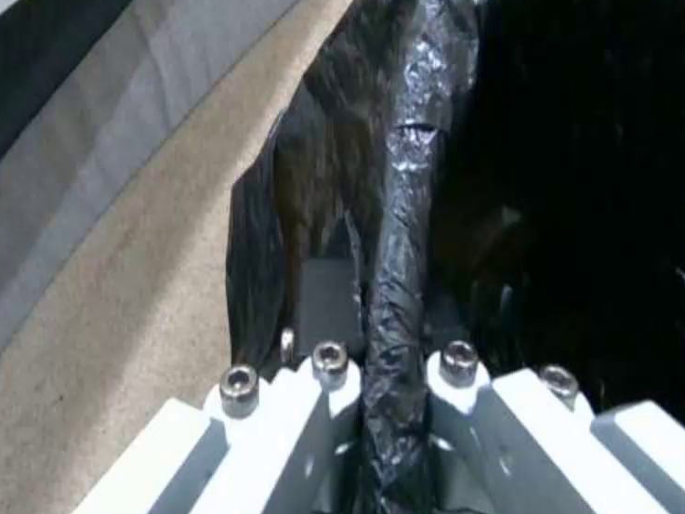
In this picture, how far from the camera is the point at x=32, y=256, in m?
Looks like 0.467m.
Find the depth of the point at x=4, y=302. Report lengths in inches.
The point at x=4, y=302 sits about 17.8in away.
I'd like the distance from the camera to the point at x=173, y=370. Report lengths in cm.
Looks like 45.6cm.
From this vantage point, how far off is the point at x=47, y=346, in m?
The point at x=47, y=346 sits about 0.465m away.
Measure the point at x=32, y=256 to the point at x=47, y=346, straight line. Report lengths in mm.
Close to 74mm.
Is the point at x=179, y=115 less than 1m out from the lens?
yes
